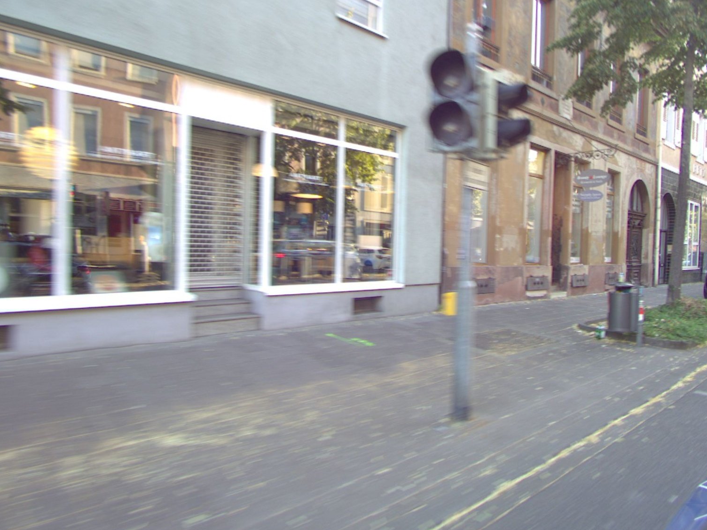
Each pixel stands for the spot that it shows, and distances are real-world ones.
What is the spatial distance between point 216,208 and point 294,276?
2.60m

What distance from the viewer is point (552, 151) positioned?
12.2 metres

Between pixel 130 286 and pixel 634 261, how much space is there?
16960 millimetres

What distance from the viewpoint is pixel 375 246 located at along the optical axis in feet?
33.5

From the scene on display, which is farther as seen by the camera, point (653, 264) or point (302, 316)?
point (653, 264)

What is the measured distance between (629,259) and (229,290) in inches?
605

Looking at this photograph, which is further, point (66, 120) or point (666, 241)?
point (666, 241)

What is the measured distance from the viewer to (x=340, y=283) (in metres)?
7.64

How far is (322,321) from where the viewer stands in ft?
23.6

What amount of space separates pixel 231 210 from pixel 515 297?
7.07 m

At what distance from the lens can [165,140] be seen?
6.19 m

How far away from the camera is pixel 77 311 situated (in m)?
4.98

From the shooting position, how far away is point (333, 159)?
36.0ft

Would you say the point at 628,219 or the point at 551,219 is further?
the point at 628,219

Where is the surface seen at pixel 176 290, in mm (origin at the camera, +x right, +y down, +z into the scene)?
(-2185, 296, 5677)

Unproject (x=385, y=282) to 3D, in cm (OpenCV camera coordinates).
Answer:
(55, 30, 826)

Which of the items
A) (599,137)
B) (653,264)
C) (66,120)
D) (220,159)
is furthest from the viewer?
(653,264)

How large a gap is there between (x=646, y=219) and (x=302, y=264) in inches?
565

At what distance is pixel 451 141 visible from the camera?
12.6 feet

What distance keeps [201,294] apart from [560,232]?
10457 millimetres

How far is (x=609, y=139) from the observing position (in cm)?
1439

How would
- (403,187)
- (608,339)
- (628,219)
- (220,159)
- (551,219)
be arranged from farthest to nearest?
(628,219)
(551,219)
(403,187)
(608,339)
(220,159)

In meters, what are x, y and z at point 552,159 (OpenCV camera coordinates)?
(5.15, -2.63, 12.25)
